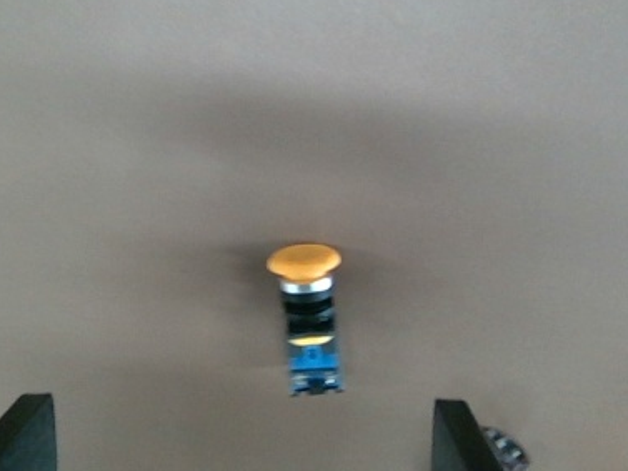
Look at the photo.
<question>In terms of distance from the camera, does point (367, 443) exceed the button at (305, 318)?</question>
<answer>Yes.</answer>
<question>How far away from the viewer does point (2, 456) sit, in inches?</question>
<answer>4.9</answer>
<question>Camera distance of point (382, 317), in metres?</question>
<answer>0.389</answer>
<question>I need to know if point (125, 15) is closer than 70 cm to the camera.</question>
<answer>Yes.</answer>
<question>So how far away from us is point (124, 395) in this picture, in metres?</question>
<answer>0.403</answer>
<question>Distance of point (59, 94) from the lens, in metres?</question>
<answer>0.345</answer>
